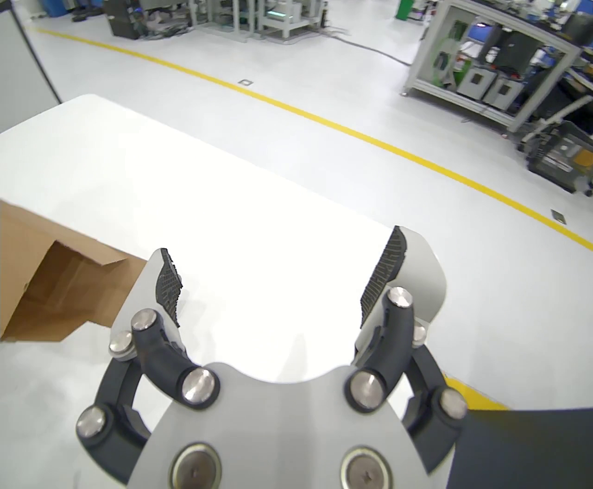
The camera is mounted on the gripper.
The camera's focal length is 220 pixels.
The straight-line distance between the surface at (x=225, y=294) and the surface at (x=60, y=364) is 0.21 m.
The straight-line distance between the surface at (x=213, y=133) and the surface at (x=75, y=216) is 1.50 m.
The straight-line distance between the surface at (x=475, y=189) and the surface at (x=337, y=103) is 1.38 m.
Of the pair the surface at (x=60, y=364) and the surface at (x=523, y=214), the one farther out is the surface at (x=523, y=214).
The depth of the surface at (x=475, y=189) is 1.52 m.
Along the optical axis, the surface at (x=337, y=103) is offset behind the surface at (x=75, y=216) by 1.67 m.
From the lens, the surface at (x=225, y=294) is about 0.32 m away.
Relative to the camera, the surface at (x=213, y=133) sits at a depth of 1.65 m.
